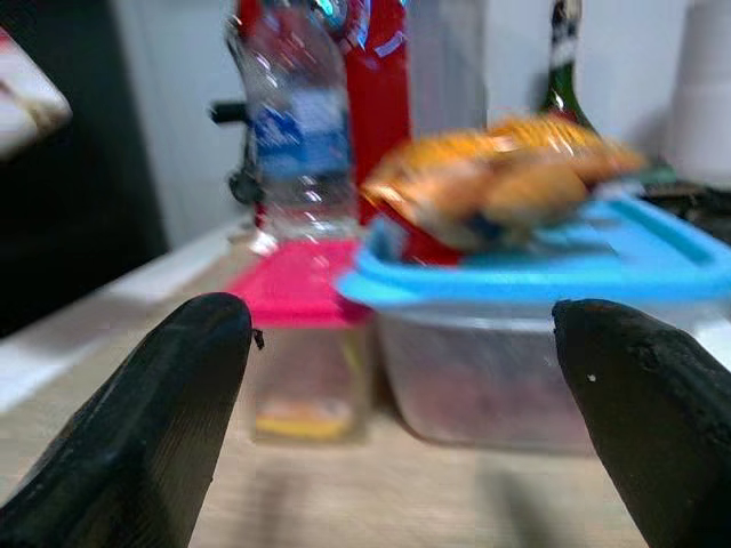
How much is the distance from pixel x=418, y=98 to pixel x=264, y=142? In m, please. No need to be exact. Number only. Answer: 0.19
What's the length of the vector from pixel x=110, y=349 to pixel x=337, y=489? In m, please. No need to be exact. Number only. Answer: 0.17
What distance separates pixel x=418, y=98 from the camera? In m, please. No need to be exact. Number only. Answer: 0.41
What's the distance from my viewpoint to pixel x=264, y=142? In m, please. No need to be exact. Number only. Answer: 0.28
